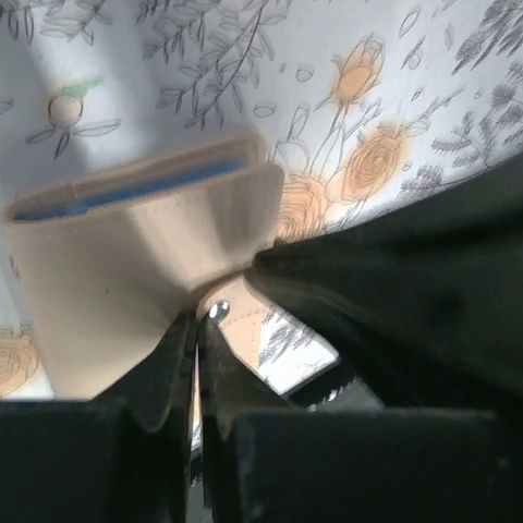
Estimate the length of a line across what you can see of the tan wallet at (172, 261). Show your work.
True size ≈ 7.6 cm
Edge pixels: (26, 304), (275, 231)
Size in pixels = √((275 - 26)² + (304 - 231)²) = 259 px
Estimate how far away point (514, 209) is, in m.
0.066
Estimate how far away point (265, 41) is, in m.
0.123
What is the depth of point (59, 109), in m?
0.108
